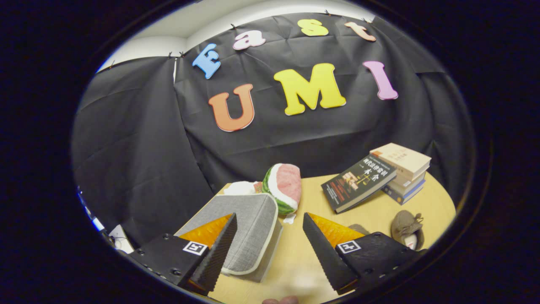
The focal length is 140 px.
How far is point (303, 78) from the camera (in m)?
0.632
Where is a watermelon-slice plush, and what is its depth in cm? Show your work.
Location: (282, 186)
Edges: (262, 189), (301, 189)
Apparent size = 301 − 262 = 39 px
Real size ≈ 14.0 cm
Depth = focal length × real size ÷ apparent size = 140 × 14.0 ÷ 39 = 50.3 cm
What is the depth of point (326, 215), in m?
0.406
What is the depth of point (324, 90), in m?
0.628
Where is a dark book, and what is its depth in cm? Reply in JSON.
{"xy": [347, 189], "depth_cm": 41.7}
